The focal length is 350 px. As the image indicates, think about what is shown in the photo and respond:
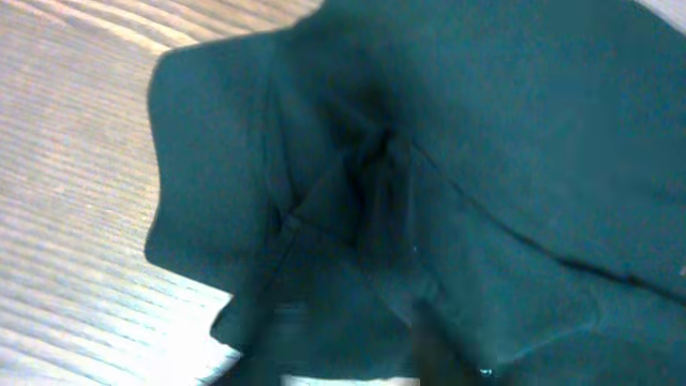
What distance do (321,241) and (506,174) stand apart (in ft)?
0.447

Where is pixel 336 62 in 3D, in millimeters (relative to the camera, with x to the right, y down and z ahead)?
(-6, -85, 225)

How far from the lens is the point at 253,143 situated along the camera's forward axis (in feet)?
0.678

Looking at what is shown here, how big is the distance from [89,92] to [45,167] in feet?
0.159

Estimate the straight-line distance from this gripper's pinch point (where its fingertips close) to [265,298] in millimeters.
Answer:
82

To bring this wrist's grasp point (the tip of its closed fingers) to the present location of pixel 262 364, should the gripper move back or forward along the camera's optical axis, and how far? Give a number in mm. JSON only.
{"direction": "back", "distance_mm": 20}

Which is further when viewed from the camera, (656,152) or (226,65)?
(656,152)

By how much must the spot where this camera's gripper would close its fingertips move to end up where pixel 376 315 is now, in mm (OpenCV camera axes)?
(16, 28, 80)

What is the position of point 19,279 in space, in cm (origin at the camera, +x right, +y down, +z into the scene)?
(-16.5, 4.3, 17.5)

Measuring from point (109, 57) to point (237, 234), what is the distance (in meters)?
0.133

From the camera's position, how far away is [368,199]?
7.42 inches

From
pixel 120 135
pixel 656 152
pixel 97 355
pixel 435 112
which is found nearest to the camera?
pixel 97 355

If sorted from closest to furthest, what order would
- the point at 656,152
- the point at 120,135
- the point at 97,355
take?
the point at 97,355 → the point at 120,135 → the point at 656,152

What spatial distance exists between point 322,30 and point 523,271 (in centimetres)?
20.0

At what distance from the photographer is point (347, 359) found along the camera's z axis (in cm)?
17.6

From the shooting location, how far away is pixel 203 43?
21.6 cm

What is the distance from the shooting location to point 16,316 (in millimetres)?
171

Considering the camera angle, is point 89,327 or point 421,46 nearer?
point 89,327

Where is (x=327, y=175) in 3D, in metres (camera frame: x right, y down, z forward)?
(-0.011, -0.010, 0.199)

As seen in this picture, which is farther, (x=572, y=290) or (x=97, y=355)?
(x=572, y=290)

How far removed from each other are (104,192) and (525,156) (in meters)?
0.260

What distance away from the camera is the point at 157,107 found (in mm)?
201

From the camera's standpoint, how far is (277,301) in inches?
6.51

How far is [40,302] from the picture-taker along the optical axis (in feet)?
0.570

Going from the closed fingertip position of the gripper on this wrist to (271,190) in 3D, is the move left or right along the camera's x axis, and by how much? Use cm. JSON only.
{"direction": "left", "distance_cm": 4.2}

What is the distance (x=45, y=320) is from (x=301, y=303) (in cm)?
13.0

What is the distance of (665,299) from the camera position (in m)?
0.226
